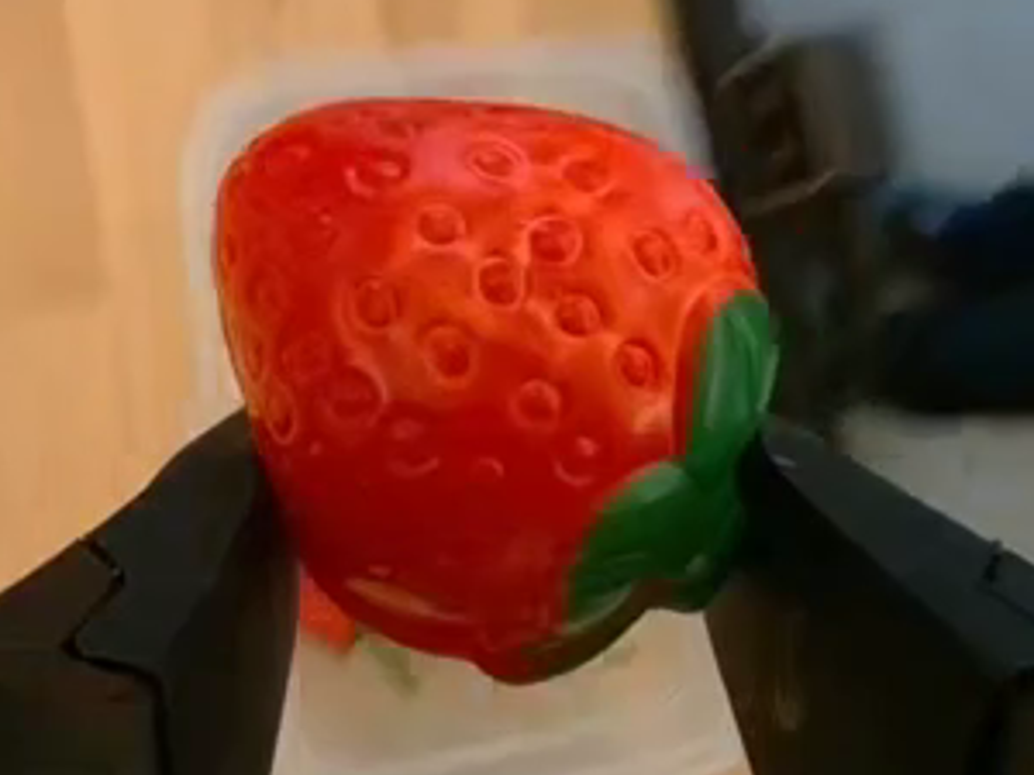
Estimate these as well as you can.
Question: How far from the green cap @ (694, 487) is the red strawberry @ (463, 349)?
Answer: 2.0 centimeters

